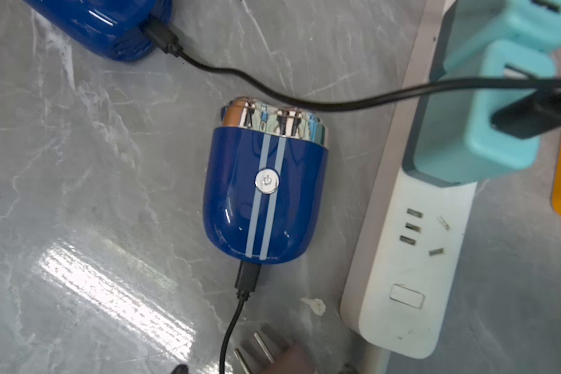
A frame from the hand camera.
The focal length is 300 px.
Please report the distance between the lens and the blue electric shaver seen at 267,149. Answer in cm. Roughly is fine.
13 cm, roughly.
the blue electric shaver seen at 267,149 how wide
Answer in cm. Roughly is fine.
5 cm or so.
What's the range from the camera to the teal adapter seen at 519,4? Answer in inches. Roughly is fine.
Roughly 4 in.
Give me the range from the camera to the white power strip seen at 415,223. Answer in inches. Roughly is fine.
About 6 in.
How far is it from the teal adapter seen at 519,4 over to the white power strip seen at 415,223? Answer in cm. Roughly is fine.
Around 8 cm, point to point.
